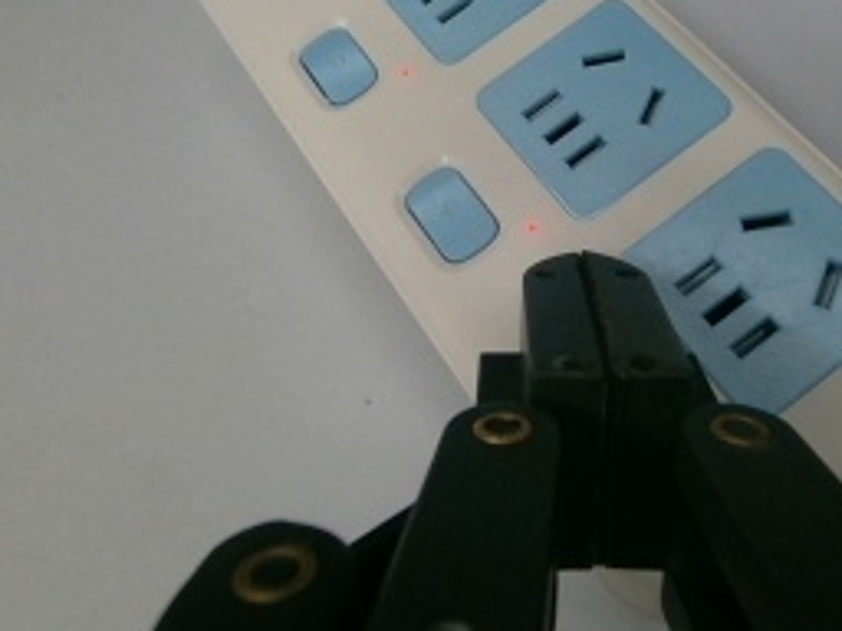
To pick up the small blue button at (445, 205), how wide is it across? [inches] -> 0.4
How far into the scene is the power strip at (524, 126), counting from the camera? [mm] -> 129
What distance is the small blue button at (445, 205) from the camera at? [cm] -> 12.6
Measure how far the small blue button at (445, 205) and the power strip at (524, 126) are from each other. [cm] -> 2.0
